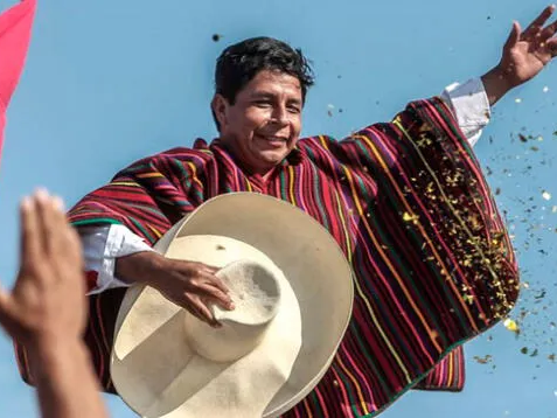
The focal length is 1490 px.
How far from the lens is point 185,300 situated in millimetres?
4966

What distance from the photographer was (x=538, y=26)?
6094 mm

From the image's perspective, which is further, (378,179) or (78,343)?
(378,179)

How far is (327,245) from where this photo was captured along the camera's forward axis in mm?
5487

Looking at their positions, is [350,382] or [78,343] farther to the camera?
[350,382]

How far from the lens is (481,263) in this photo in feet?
19.4

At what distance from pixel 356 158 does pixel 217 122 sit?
0.58 metres

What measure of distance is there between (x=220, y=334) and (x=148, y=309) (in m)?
0.27

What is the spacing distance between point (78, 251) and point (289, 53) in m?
3.83

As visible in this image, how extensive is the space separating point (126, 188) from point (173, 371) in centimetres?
75

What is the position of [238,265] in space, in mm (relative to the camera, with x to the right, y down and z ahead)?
(-138, 197, 5193)

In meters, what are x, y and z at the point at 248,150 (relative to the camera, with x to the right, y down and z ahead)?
(-0.12, -0.23, 5.74)

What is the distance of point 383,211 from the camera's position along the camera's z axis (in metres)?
5.97

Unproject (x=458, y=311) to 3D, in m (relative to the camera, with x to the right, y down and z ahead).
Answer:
(0.71, 0.40, 5.90)

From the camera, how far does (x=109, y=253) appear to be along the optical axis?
5155 mm

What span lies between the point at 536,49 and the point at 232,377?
6.24 feet

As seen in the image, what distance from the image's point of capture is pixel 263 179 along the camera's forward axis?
578 centimetres

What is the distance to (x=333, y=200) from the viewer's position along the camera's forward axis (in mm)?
5863

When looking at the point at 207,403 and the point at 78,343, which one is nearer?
the point at 78,343

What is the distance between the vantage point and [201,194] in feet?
18.3

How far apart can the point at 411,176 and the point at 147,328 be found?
4.53ft
